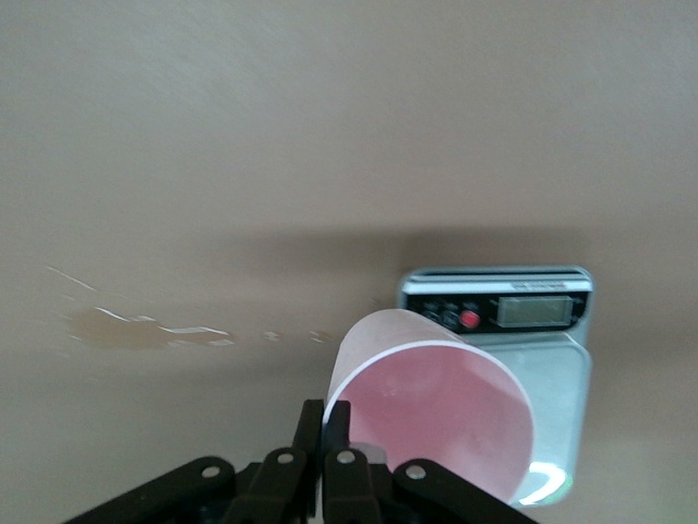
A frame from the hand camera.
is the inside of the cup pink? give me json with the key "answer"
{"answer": "yes"}
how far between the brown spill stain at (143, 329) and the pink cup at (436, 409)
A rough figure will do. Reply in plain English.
Measured in 3D, the distance from the brown spill stain at (143, 329) to the pink cup at (436, 409) is 8 inches.
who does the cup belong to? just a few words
can't tell from the photo
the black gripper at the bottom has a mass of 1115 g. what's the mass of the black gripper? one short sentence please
the black gripper has a mass of 1115 g.
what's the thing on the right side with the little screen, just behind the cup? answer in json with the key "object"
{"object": "digital scale"}
